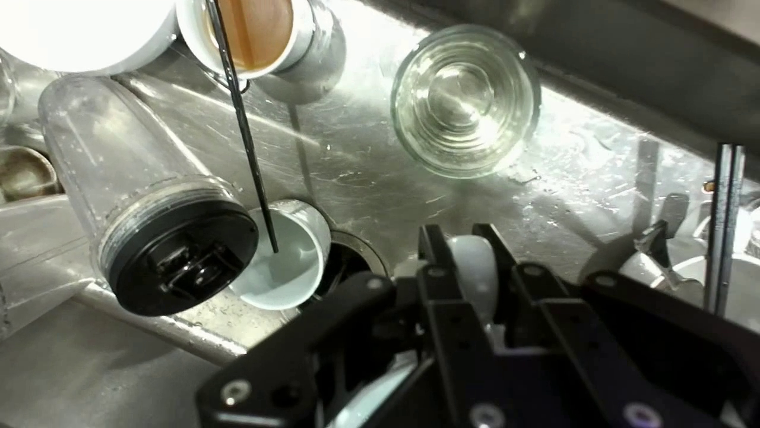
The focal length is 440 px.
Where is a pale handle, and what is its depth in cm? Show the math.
Pixel: (475, 268)
Edges: (467, 235), (492, 322)
Size in the image = √((492 − 467)² + (322 − 235)²) = 91 px
Actual size ≈ 3.0 cm
Distance from the camera = focal length × actual size / size in the image = 440 × 3.0 / 91 = 14.5 cm
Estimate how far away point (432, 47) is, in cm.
26.0
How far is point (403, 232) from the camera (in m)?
0.410
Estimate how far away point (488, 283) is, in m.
0.138
